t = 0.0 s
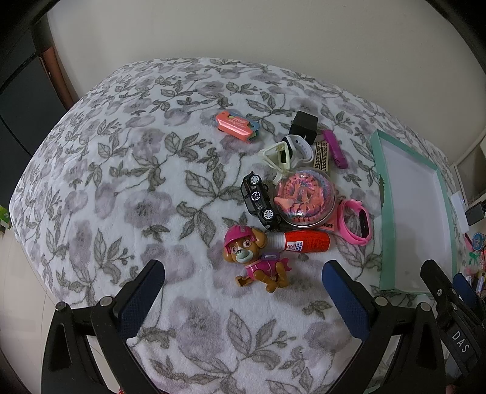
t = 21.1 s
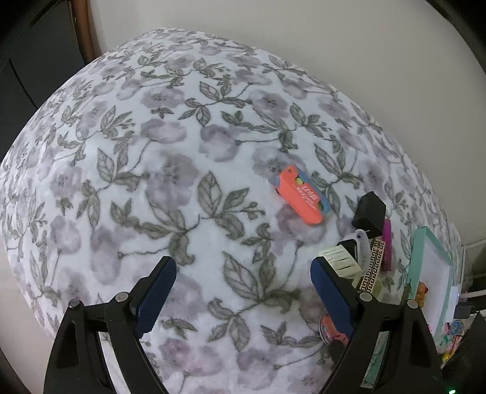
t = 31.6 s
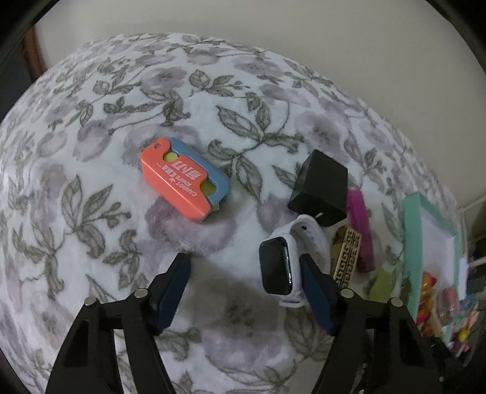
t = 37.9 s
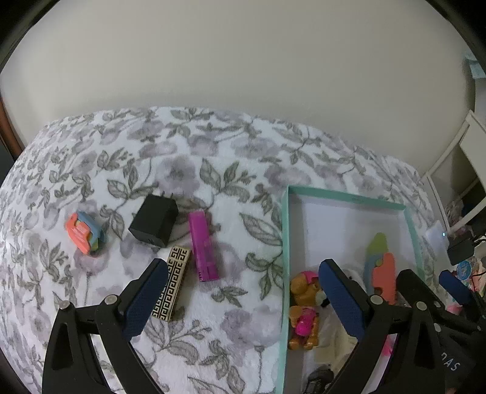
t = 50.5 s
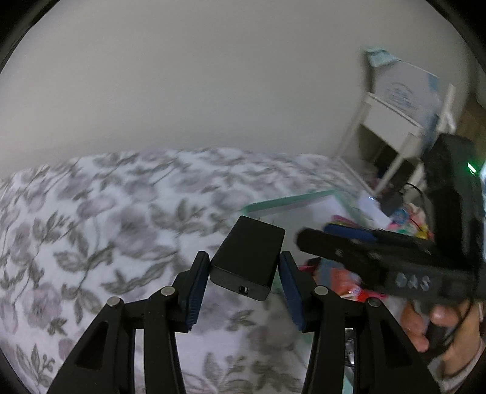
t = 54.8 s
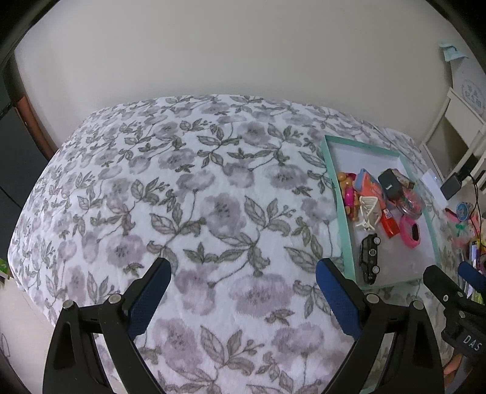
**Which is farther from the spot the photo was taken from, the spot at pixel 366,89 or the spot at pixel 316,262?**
spot at pixel 366,89

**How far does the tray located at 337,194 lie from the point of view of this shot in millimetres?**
263

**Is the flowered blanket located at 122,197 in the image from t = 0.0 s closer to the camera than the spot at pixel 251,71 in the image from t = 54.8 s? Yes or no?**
yes

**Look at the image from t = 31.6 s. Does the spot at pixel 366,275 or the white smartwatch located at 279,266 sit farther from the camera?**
spot at pixel 366,275

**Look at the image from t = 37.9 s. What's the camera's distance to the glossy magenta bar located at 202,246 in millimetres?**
189

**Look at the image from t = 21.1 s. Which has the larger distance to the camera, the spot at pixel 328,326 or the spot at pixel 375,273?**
spot at pixel 375,273

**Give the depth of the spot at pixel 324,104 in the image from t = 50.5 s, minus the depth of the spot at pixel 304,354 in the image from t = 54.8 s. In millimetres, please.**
252

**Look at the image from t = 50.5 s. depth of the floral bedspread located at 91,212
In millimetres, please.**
195

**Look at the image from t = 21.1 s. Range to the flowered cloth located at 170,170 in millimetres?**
197

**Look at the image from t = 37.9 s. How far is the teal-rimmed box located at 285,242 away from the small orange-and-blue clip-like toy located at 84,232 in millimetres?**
239

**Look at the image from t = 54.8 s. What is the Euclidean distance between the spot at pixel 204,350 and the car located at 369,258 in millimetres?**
242

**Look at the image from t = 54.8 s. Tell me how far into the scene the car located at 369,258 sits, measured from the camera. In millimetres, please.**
203

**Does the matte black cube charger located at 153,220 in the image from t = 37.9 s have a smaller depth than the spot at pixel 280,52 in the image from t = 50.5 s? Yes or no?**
yes

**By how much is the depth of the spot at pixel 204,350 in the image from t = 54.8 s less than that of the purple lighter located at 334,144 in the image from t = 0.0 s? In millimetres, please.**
92

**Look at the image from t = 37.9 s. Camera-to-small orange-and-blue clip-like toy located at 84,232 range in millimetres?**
166

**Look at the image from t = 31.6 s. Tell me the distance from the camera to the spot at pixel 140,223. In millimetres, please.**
119

